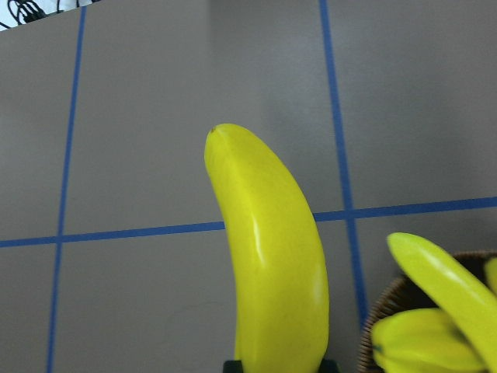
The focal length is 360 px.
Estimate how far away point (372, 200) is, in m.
0.399
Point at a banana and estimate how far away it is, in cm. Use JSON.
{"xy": [272, 229], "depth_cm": 15.0}
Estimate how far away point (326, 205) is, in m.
0.412
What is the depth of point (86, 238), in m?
0.496
